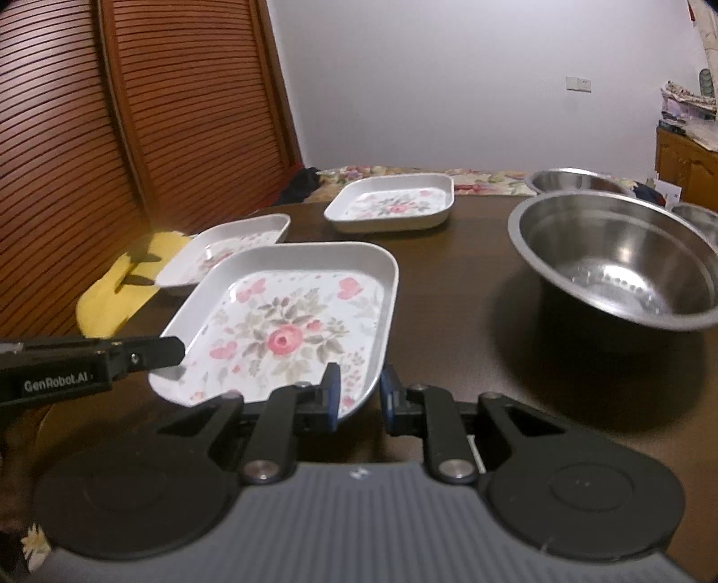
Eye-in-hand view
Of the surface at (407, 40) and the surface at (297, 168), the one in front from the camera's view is the surface at (297, 168).
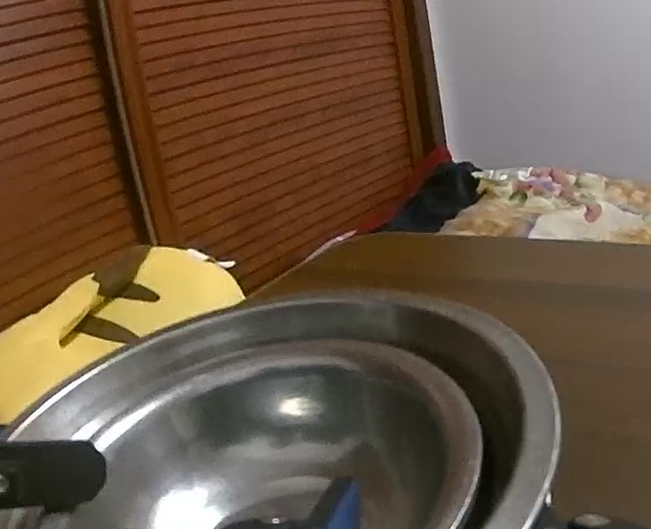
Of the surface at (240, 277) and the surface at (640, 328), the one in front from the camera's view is the surface at (640, 328).
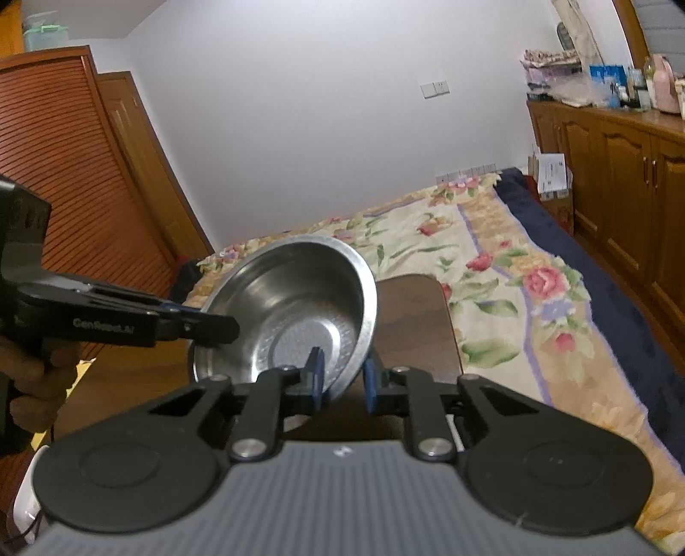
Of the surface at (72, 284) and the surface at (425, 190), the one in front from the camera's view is the surface at (72, 284).
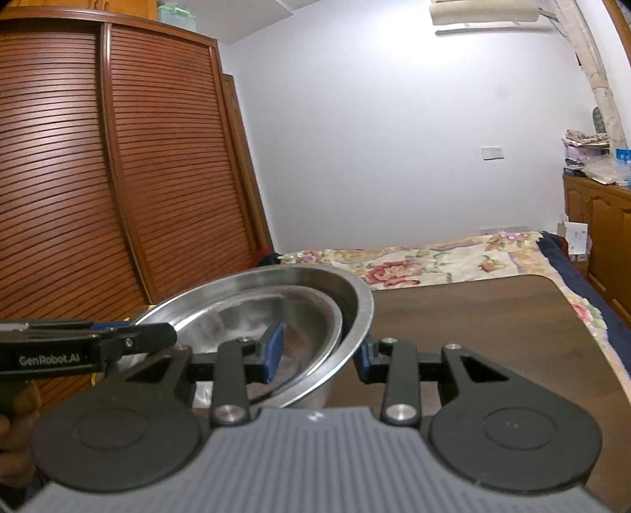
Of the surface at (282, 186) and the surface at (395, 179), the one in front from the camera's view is the surface at (395, 179).
